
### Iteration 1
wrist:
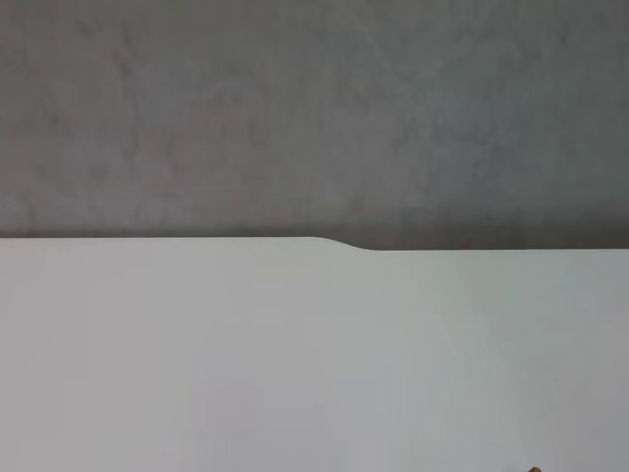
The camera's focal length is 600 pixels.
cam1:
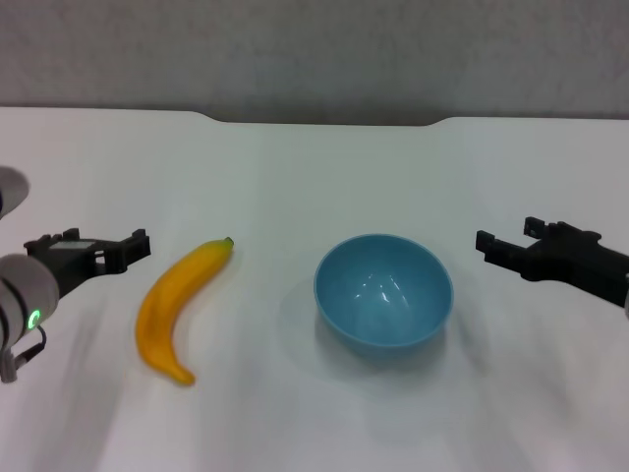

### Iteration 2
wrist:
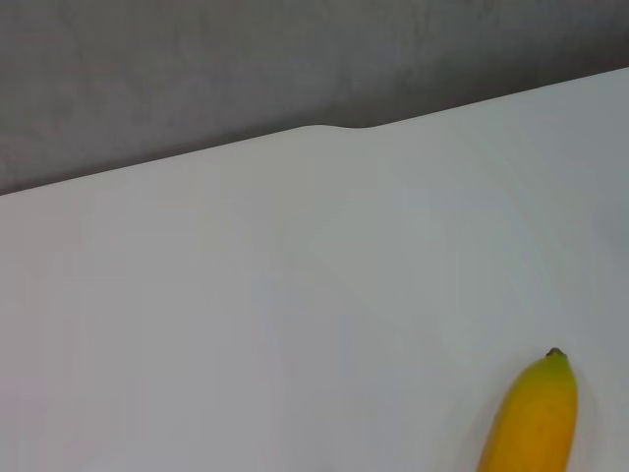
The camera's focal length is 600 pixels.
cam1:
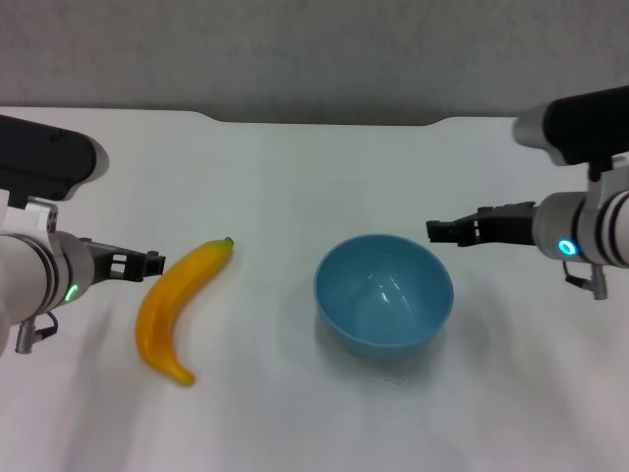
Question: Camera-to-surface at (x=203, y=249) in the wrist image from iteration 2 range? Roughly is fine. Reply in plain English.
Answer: The image puts the surface at (x=203, y=249) in the wrist image from iteration 2 at a depth of 44 cm.

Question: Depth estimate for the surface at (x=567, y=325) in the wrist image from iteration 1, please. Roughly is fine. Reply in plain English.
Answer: The camera's distance to the surface at (x=567, y=325) in the wrist image from iteration 1 comes out to 48 cm.

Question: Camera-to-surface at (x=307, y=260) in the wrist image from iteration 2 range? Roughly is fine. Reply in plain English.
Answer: The range from the camera to the surface at (x=307, y=260) in the wrist image from iteration 2 is 42 cm.

